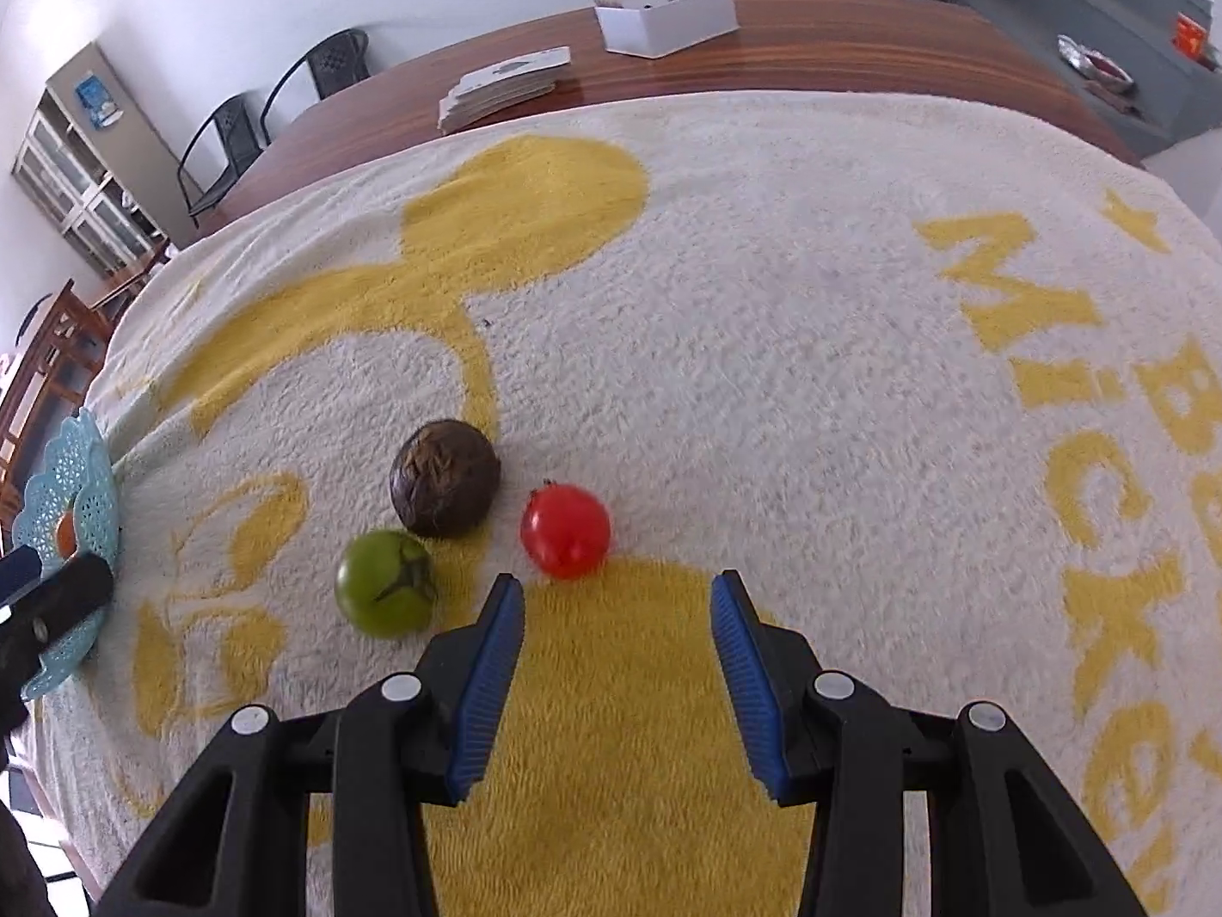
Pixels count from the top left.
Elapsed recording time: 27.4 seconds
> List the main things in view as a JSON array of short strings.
["red tomato", "green tomato", "dark brown round fruit", "white and yellow cloth", "wooden table", "stack of cards", "white box", "light blue lacy baskets", "black chairs", "cabinet", "black gripper"]
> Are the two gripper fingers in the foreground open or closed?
The gripper fingers are open, with a gap between them.
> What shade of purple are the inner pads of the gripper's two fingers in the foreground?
They're blue, not purple.
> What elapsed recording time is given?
27.4 seconds
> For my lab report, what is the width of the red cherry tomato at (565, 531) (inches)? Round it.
Probably around 1 inch.
